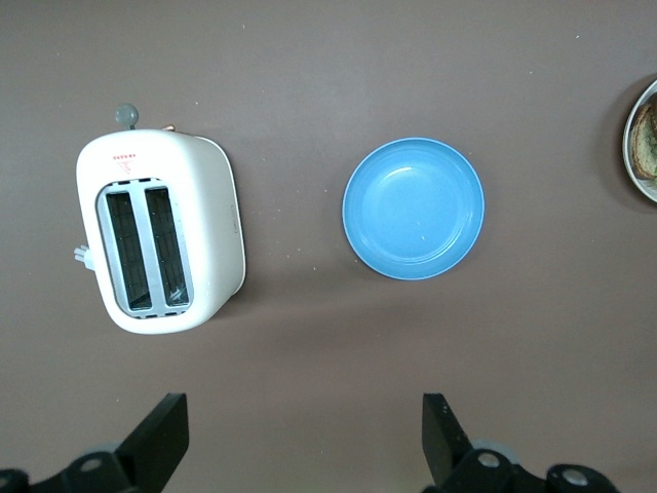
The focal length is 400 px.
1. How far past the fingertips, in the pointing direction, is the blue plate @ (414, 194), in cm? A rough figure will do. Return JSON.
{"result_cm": 41}
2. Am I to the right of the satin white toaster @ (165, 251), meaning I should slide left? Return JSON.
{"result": true}
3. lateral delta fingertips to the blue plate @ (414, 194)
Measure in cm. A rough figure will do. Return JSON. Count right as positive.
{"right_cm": 13}
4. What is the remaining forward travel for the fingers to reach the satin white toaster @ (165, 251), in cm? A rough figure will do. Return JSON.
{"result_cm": 29}
